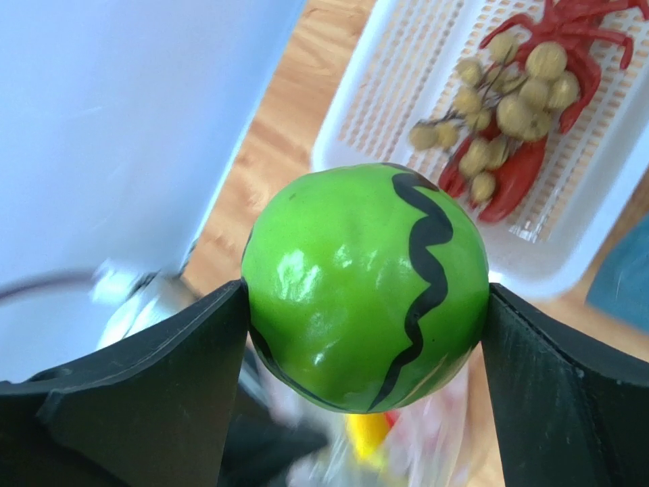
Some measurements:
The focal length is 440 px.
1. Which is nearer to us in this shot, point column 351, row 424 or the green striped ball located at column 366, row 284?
The green striped ball located at column 366, row 284
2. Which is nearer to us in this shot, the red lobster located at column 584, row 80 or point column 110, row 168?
The red lobster located at column 584, row 80
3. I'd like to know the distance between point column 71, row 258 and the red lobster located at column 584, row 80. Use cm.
65.4 cm
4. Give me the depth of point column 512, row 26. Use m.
0.412 m
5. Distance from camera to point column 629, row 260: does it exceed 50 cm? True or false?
False
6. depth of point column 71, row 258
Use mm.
628 mm
